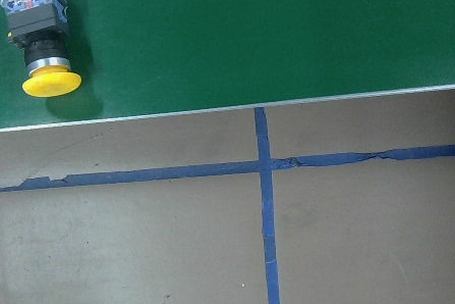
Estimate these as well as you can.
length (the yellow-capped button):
3.6 cm.
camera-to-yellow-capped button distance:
31.3 cm.
